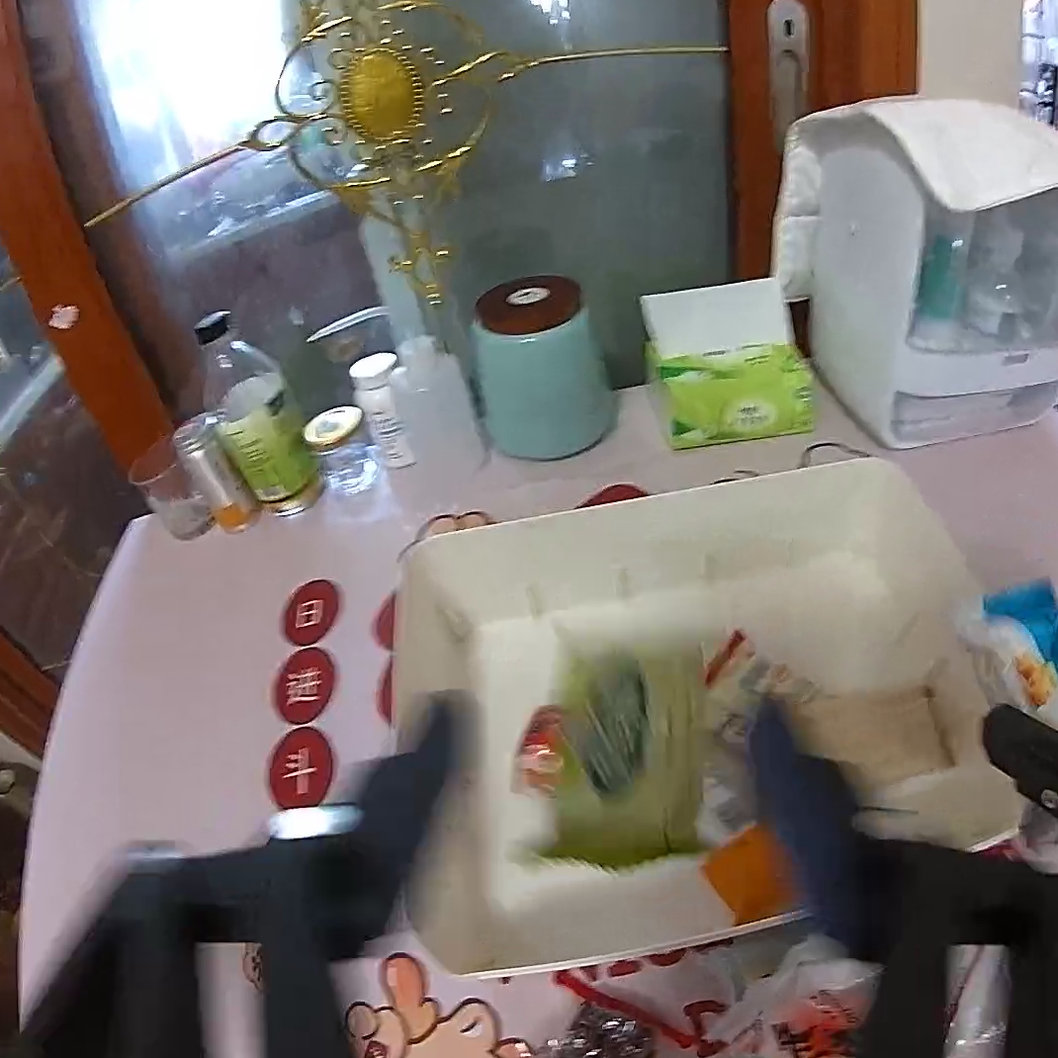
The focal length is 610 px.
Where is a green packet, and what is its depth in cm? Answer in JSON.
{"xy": [615, 758], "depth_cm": 31.4}
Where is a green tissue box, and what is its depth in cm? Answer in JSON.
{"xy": [726, 366], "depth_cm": 47.8}
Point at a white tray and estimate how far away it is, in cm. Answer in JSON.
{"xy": [840, 575], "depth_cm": 40.4}
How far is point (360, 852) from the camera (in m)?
0.074
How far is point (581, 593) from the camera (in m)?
0.401
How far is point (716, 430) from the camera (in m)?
0.490
